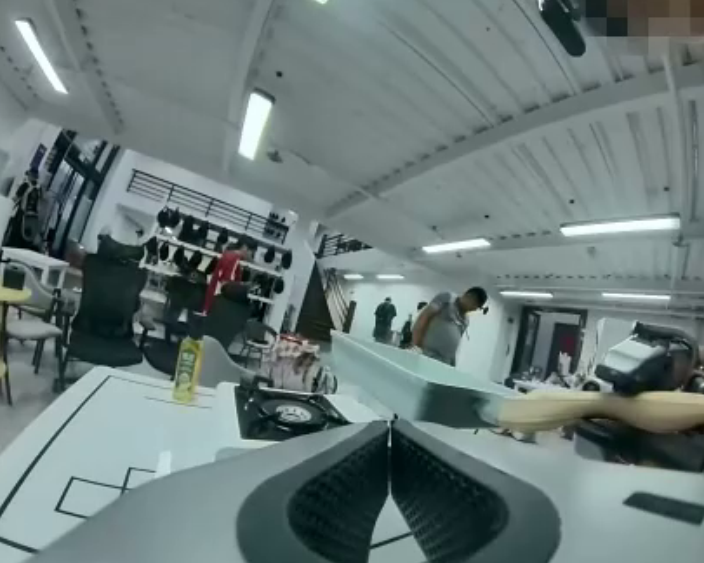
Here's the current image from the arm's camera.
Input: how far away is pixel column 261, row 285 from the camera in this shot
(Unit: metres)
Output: 3.77
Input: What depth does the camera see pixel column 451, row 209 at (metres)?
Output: 3.29
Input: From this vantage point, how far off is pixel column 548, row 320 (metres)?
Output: 4.19
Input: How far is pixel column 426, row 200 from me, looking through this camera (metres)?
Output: 3.27
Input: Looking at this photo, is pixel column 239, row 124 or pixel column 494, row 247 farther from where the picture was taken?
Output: pixel column 494, row 247
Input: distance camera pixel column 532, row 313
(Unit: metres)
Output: 4.29
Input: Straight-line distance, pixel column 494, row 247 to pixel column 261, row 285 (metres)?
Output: 3.57
